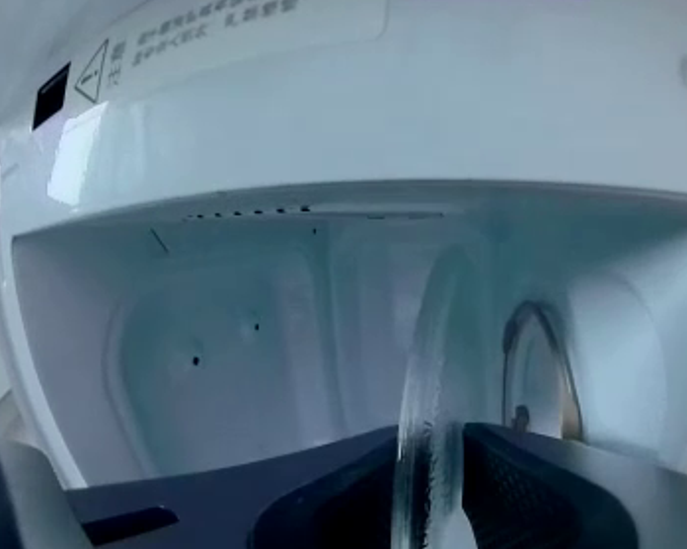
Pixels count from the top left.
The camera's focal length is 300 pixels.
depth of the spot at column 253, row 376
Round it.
Depth: 23 cm.
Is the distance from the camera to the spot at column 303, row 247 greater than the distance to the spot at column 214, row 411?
yes
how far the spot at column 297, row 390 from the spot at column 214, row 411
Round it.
About 10 cm, straight-line.
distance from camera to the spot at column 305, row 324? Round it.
29 cm or so.
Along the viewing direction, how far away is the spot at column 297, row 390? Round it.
About 28 cm from the camera.
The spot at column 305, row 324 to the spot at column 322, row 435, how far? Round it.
I get 12 cm.
